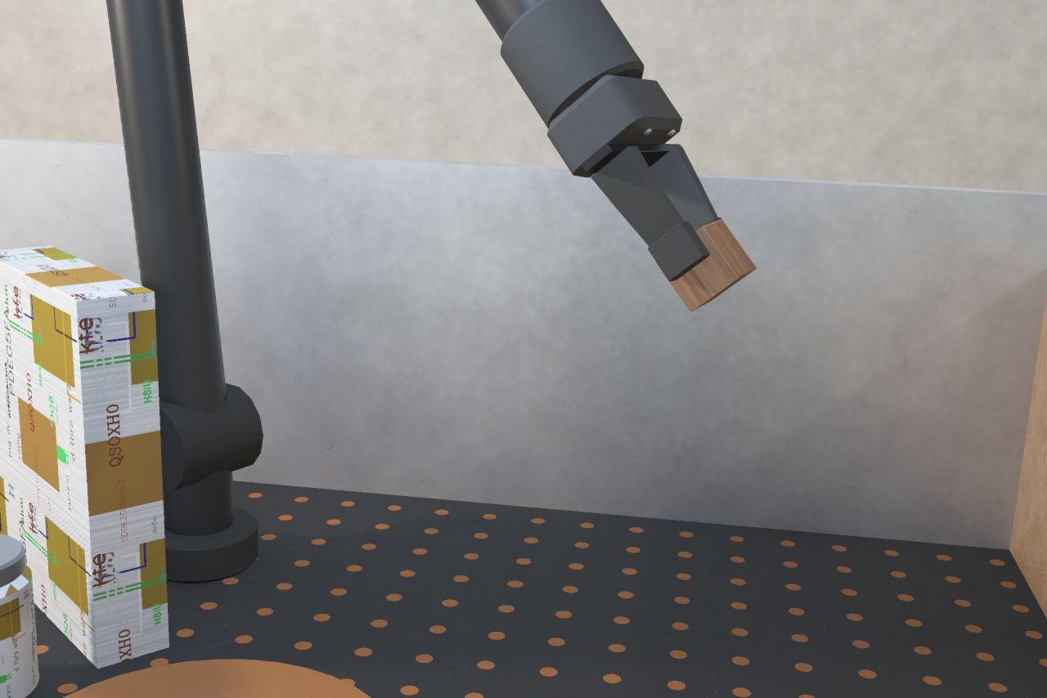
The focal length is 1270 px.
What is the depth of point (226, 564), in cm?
104.6
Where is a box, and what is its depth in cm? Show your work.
Position in the image: (83, 449)
Opposite edges: (71, 255), (88, 658)
Apparent span = √((88 − 71)² + (658 − 255)²) = 403 px
Actual span ≈ 29.8 cm
Depth = focal length × actual span ÷ apparent span = 1270 × 29.8 ÷ 403 = 93.9 cm
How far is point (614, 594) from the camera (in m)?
1.05
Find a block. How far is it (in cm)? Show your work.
Position in the image: (714, 267)
Opposite edges: (673, 287), (737, 241)
Apparent span = √((737 − 673)² + (287 − 241)²) = 79 px
Actual span ≈ 4.5 cm
Depth = focal length × actual span ÷ apparent span = 1270 × 4.5 ÷ 79 = 72.3 cm
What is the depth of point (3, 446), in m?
1.00
